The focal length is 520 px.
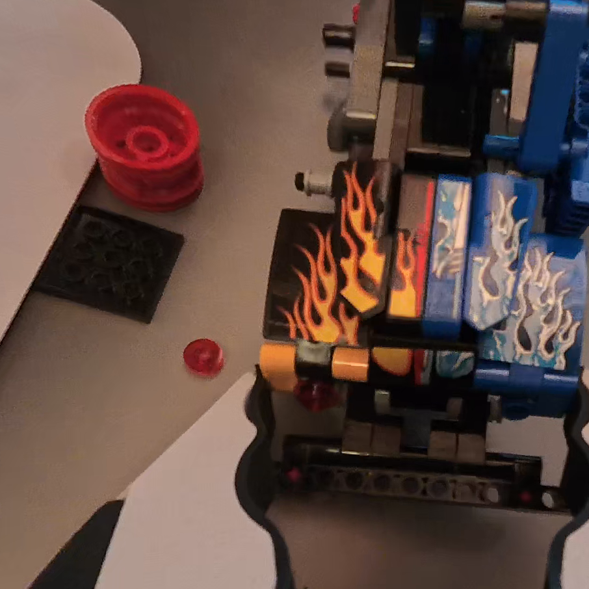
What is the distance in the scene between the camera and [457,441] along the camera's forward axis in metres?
0.13

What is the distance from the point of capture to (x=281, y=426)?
0.16 m

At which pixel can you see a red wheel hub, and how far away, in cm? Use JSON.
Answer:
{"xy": [144, 147], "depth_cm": 20.0}

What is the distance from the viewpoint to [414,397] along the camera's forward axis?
126 mm

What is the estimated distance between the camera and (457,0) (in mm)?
118

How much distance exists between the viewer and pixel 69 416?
16.3 cm

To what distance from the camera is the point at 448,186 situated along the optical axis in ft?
0.40

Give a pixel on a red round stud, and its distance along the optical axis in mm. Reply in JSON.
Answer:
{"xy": [203, 357], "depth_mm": 170}

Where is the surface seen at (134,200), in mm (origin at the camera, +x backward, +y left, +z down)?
(-194, 45, -24)

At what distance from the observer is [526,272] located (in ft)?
0.38

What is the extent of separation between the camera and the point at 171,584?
0.07 metres

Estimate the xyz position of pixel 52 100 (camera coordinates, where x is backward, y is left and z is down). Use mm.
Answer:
(-213, 71, -55)

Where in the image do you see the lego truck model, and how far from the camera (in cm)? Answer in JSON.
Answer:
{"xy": [424, 266], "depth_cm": 11.5}

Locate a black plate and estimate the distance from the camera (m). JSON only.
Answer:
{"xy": [110, 262], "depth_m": 0.187}

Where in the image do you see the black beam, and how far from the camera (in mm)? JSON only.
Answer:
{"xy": [418, 482], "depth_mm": 128}
